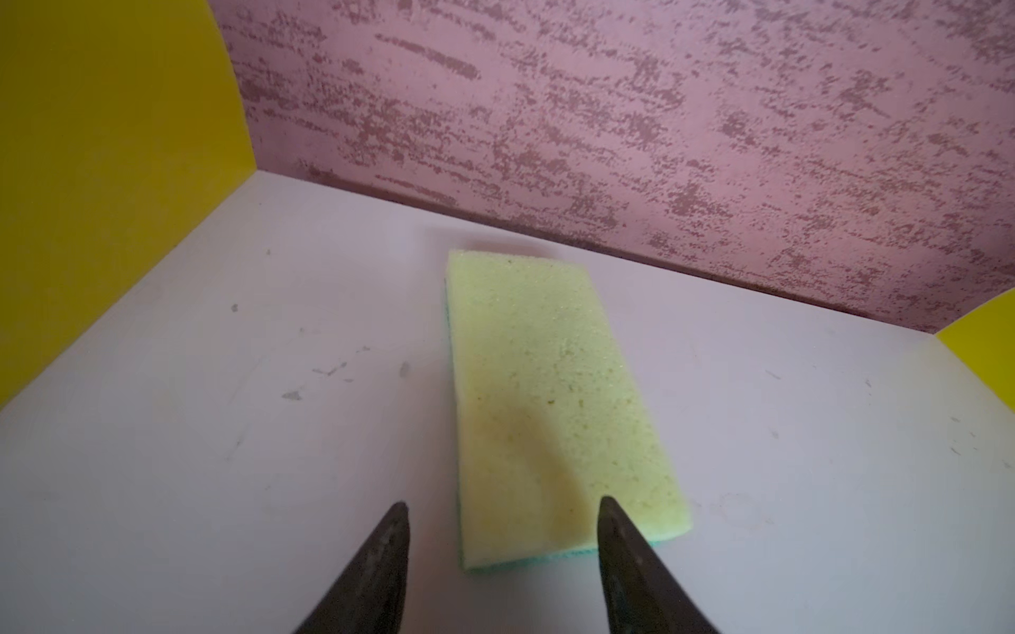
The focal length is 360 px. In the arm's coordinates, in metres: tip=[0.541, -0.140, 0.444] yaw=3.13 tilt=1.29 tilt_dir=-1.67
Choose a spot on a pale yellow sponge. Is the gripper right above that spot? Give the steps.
Pale yellow sponge: pixel (553, 405)
Going straight down, the gripper lands at: (496, 527)
Offset right in the picture ~ 0.020 m
Offset up in the picture ~ 0.037 m
Picture right, in the arm's axes = (cos(yaw), sin(yaw)) = (cos(3.13), sin(3.13)) = (-1.000, 0.012)
Picture up, in the arm's axes = (-sin(yaw), cos(yaw)) = (-0.012, -1.000)
Move = offset right * picture right + offset up * picture up = 0.020 * (-1.000, 0.012) + 0.037 * (-0.012, -1.000) = (-0.020, -0.037) m
Target = tip + move = (0.541, -0.140) + (-0.020, -0.037) = (0.521, -0.177) m
Distance to move = sqrt((-0.020)**2 + (-0.037)**2) = 0.042 m
Lined up (within 0.02 m)? 0.042 >= 0.02, so no
